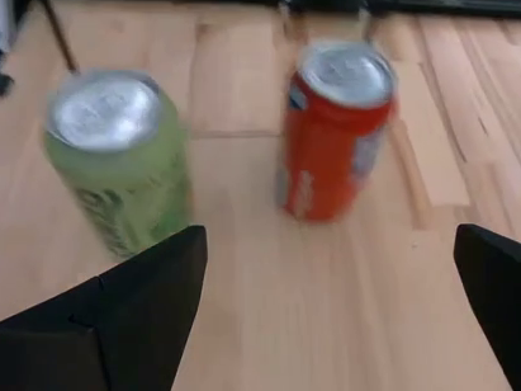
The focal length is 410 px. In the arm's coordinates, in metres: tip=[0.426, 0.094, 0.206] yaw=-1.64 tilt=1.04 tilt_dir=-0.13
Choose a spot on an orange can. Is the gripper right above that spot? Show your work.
Orange can: pixel (333, 130)
Spot straight below the gripper: (287, 379)
Offset right in the picture ≈ 0.015 m
Offset up in the picture ≈ 0.101 m
Picture right, in the arm's axes = (cos(yaw), sin(yaw)) = (cos(-1.64), sin(-1.64)) = (-0.069, -0.998)
Picture up, in the arm's axes = (-sin(yaw), cos(yaw)) = (0.998, -0.069)
Move = offset right × picture right + offset up × picture up = 0.015 × (-0.069, -0.998) + 0.101 × (0.998, -0.069) = (0.100, -0.022) m
Goal = tip + move = (0.426, 0.094) + (0.100, -0.022) = (0.526, 0.072) m
Length of the move = √(0.100² + (-0.022)²) = 0.102 m
Lined up (within 0.02 m)? 0.102 ≥ 0.02, so no
